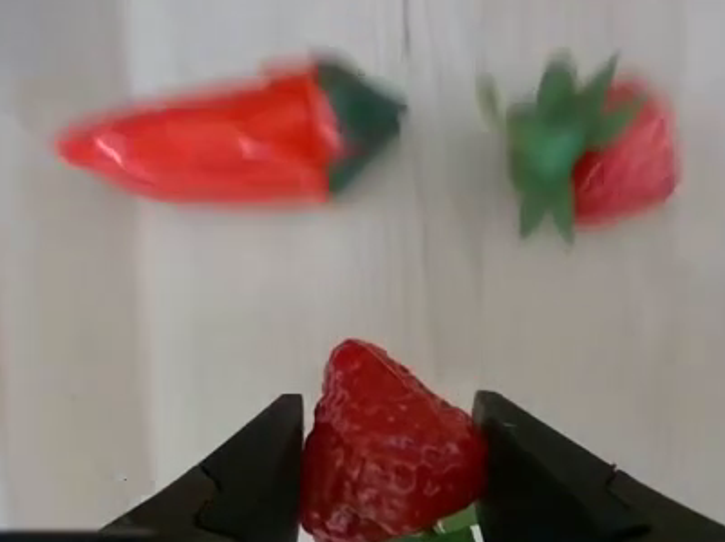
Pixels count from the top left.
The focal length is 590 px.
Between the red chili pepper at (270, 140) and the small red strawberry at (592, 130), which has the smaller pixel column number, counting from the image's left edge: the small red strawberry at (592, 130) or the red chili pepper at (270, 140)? the red chili pepper
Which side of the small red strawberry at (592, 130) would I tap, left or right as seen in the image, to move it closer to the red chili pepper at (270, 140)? right
